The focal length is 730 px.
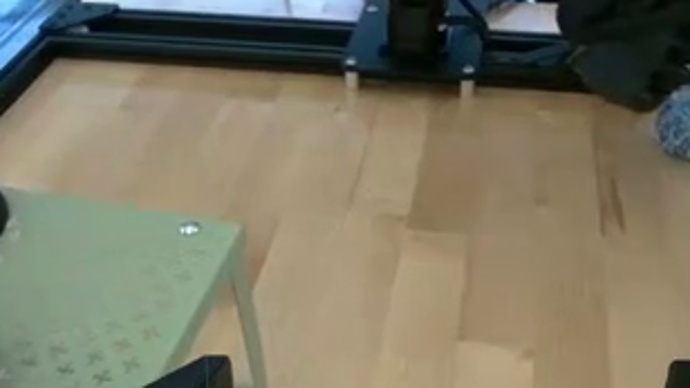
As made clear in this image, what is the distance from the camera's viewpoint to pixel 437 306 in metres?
0.478

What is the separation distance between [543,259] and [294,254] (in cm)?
17.8

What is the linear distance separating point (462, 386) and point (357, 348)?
0.233 ft

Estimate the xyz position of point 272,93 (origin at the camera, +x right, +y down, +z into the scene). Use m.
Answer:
(-0.067, -0.093, 0.696)

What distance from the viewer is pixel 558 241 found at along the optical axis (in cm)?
52.2

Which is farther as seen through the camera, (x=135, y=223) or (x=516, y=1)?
(x=516, y=1)

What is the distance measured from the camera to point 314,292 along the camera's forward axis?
1.618 feet

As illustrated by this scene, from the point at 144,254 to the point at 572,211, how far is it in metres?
0.340

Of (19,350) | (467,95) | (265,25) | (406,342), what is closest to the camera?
(19,350)

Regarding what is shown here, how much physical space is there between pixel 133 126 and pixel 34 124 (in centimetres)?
9.1

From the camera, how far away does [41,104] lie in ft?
2.289

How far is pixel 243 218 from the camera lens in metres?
0.556

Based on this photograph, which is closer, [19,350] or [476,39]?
[19,350]

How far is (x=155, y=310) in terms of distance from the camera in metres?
0.303

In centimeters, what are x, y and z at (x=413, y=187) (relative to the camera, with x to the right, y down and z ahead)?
(5.5, -0.4, 57.6)

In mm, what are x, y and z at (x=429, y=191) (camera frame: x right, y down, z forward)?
(67, -1, 572)

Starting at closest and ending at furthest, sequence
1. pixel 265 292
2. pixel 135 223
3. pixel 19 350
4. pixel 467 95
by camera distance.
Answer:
pixel 19 350 < pixel 135 223 < pixel 265 292 < pixel 467 95

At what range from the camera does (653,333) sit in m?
0.450

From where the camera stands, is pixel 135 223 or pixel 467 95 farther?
pixel 467 95

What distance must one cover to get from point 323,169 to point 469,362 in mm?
223

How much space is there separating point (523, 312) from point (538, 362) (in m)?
0.041

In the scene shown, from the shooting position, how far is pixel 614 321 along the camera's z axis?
0.460 meters

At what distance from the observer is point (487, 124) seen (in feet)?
2.095
